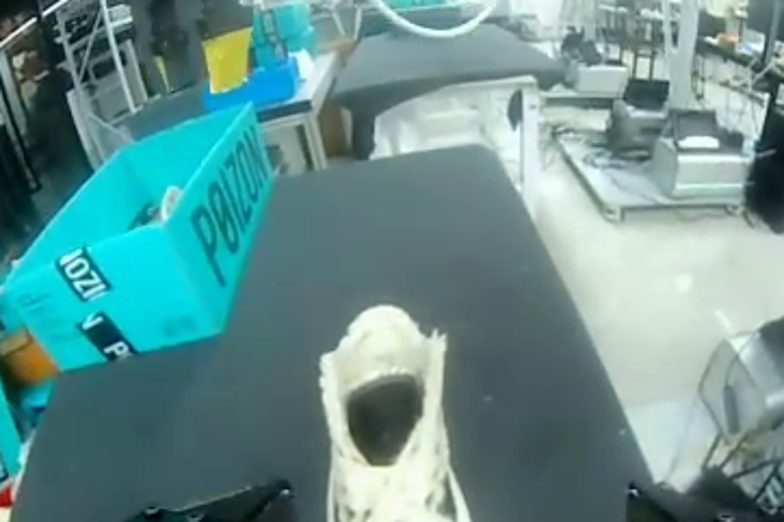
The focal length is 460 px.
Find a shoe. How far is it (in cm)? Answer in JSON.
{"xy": [395, 486], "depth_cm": 25.6}
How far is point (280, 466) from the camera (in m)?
0.356
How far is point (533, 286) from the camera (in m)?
0.489
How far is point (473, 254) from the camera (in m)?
0.537
